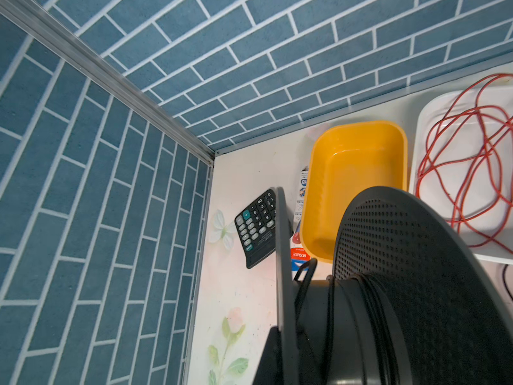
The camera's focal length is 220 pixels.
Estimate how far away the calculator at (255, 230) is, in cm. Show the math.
Real span ≈ 14.0 cm
Edge pixels: (254, 200), (258, 262)
Span in the image = √((258 - 254)² + (262 - 200)²) = 62 px
Distance = focal length × real span / span in the image = 220 × 14.0 / 62 = 49.7 cm
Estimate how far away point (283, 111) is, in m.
0.545
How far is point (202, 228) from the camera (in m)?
0.640
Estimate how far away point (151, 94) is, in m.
0.501
